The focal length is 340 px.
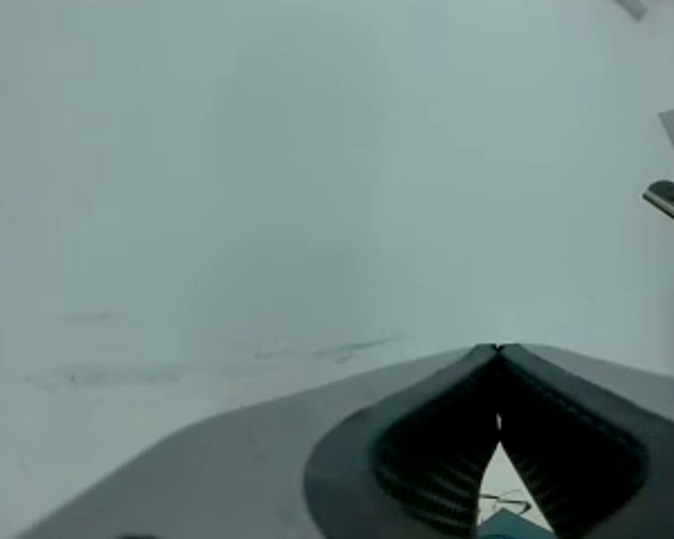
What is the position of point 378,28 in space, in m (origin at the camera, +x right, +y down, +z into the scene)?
(0.039, -0.393, 0.481)

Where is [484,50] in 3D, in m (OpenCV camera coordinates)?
(0.265, -0.439, 0.542)

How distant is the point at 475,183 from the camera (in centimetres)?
55.3

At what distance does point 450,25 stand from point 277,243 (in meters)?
0.506

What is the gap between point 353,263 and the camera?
0.502 meters

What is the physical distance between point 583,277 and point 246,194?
71.0cm

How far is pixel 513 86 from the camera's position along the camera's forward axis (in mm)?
569

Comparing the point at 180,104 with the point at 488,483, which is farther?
the point at 488,483

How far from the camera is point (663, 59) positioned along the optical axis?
2.373 ft

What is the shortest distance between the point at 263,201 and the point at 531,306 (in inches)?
20.26

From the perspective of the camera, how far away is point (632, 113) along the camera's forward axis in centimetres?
72.8

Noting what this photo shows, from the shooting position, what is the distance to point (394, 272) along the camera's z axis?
20.50 inches

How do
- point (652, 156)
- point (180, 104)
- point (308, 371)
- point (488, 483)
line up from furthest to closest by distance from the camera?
point (652, 156) → point (488, 483) → point (308, 371) → point (180, 104)

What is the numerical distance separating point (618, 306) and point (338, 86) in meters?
0.865

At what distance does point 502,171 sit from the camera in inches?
22.44

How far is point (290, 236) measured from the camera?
1.560 ft

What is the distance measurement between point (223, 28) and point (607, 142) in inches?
37.16

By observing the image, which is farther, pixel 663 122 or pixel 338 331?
pixel 663 122

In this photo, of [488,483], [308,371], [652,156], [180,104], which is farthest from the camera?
[652,156]

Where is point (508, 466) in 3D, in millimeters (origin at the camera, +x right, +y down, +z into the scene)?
(275, 382, 560)

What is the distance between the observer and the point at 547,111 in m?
0.602

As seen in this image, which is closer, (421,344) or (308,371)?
(308,371)

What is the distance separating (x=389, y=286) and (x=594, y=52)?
930 millimetres
